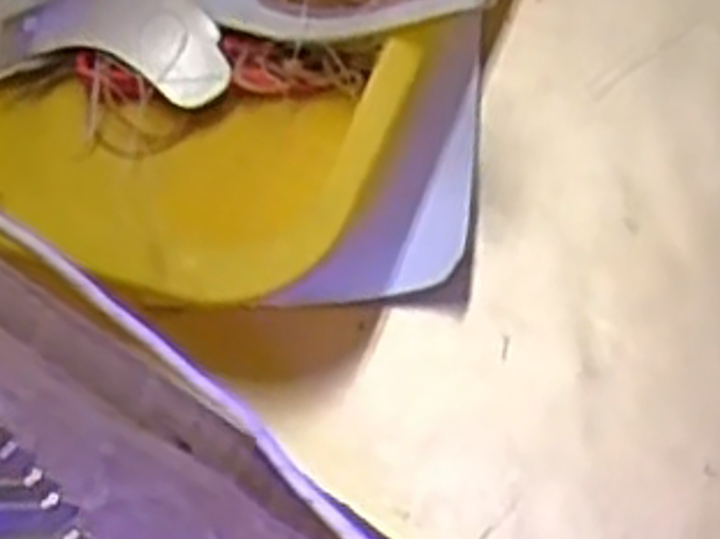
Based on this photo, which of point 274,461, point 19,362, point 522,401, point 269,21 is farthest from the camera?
point 269,21

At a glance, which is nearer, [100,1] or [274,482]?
[274,482]

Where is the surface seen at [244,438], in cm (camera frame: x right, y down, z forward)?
(-3.0, 4.4, 37.9)

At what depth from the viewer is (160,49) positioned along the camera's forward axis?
0.492 m

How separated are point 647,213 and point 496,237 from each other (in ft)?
0.155

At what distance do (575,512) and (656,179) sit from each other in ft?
0.371

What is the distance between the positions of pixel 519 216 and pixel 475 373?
58 millimetres

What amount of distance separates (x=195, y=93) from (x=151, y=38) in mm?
26

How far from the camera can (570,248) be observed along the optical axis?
0.453 metres

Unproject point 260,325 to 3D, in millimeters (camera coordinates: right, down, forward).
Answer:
(-30, 17, 444)

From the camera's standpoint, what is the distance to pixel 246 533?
0.361 metres

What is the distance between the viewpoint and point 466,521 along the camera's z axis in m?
0.408

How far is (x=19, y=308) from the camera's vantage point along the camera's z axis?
353 mm

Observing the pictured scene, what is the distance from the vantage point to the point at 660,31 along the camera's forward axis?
1.603 ft

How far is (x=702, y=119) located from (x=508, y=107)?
0.063m

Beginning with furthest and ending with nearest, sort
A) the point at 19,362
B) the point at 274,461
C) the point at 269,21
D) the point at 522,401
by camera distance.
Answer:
the point at 269,21
the point at 522,401
the point at 274,461
the point at 19,362

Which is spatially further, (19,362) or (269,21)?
(269,21)

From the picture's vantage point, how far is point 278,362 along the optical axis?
43.9cm

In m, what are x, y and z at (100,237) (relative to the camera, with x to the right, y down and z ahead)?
(-0.078, -0.010, 0.439)

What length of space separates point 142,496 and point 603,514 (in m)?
0.132

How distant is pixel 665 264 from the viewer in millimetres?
442

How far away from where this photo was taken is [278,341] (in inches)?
17.43

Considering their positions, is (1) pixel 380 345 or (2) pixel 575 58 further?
(2) pixel 575 58
